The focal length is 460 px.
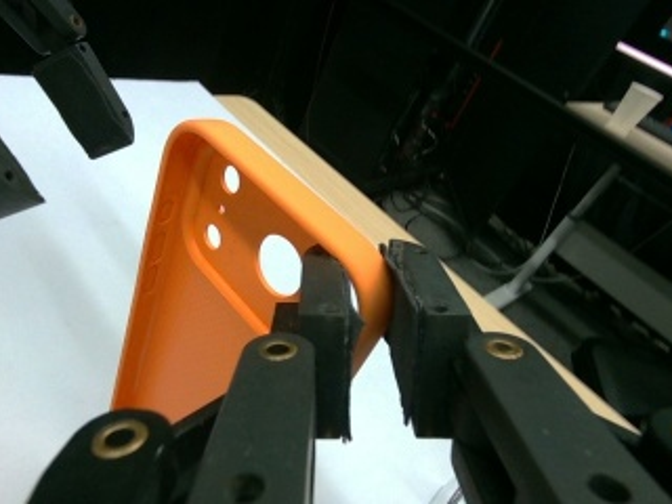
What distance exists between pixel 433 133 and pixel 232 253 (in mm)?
2043

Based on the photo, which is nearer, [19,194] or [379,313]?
[379,313]

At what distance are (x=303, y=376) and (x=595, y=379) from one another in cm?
97.4

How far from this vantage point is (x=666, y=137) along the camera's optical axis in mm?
1190

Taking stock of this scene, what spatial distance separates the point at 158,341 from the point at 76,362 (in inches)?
5.99

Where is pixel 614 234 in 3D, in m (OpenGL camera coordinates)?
(0.975, 0.063, -1.610)

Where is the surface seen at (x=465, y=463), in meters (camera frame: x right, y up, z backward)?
(0.019, -0.032, -0.068)

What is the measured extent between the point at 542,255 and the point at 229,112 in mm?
1330

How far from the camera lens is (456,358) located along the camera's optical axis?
0.07 meters

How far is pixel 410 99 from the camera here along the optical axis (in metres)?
1.66

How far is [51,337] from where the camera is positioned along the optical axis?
0.28 m

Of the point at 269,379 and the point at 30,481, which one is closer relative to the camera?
the point at 269,379

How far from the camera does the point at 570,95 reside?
1413 millimetres

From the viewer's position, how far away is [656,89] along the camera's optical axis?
1.33 m

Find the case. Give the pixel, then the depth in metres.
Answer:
(208, 305), 0.130 metres

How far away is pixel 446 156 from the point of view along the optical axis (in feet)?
6.85

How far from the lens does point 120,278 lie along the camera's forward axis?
13.07 inches

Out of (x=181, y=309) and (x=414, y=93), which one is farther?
(x=414, y=93)
